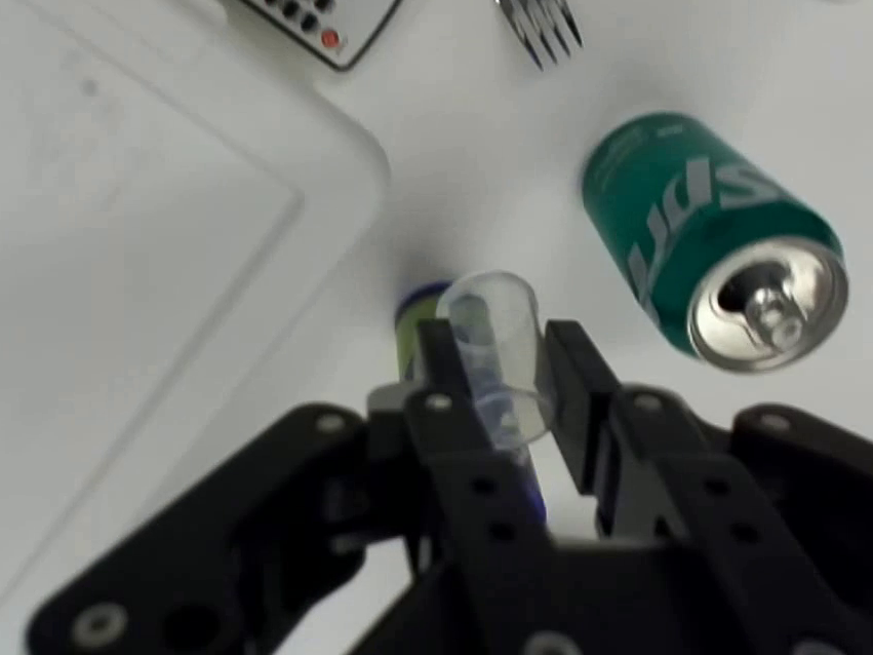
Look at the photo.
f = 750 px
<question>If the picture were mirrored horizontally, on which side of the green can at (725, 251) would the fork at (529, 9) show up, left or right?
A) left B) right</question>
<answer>B) right</answer>
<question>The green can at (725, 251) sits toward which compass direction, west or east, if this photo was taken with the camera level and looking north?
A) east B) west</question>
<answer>A) east</answer>
